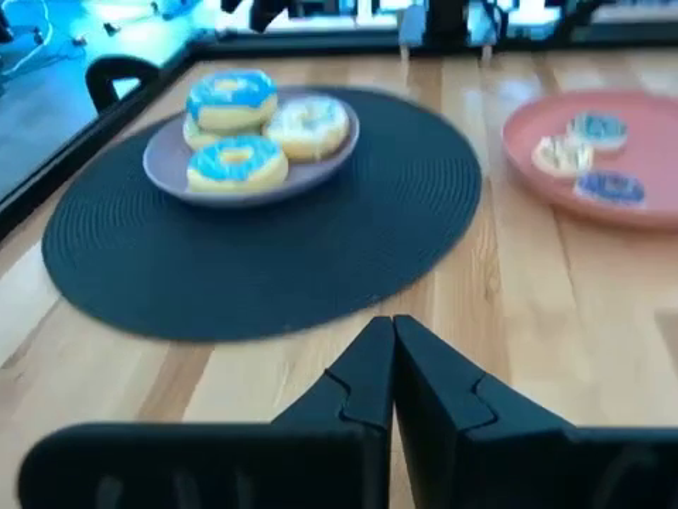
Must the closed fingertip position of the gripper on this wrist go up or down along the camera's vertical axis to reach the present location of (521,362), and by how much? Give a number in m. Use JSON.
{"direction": "down", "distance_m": 0.041}

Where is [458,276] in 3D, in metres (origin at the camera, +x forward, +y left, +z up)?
(0.313, -0.082, -0.015)

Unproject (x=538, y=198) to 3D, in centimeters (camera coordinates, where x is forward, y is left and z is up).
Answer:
(36.6, -16.3, 4.5)

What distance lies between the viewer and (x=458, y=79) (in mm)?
564

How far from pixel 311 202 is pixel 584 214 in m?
0.21

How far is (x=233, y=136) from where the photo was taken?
420mm

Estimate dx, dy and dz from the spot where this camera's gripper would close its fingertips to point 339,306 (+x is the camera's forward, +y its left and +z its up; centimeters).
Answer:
(19.5, 1.3, -1.4)

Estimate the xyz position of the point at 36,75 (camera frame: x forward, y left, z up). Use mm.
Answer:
(3674, 2389, 1411)

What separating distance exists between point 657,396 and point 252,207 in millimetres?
308

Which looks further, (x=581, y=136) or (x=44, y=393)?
(x=581, y=136)

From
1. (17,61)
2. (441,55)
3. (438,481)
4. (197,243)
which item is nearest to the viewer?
(438,481)

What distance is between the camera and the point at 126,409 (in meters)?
0.26

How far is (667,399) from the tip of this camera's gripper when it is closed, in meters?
0.21

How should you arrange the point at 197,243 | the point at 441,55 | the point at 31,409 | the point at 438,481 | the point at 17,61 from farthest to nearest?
the point at 17,61
the point at 441,55
the point at 197,243
the point at 31,409
the point at 438,481

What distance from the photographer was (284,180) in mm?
388

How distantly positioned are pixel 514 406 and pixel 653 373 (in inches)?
9.28

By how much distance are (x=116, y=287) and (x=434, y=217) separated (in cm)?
24.3

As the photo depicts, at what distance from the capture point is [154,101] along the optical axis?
595 millimetres

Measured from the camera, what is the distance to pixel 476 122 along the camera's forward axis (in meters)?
0.47

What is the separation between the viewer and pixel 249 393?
10.43 inches

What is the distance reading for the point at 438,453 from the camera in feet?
0.22

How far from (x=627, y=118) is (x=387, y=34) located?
372 millimetres

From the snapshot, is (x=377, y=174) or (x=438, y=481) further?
(x=377, y=174)

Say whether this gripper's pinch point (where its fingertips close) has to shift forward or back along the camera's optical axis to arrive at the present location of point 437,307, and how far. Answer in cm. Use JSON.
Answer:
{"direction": "forward", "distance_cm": 18.6}

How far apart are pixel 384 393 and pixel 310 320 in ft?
0.76

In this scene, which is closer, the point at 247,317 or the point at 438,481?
the point at 438,481

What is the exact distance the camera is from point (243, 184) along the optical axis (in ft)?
1.21
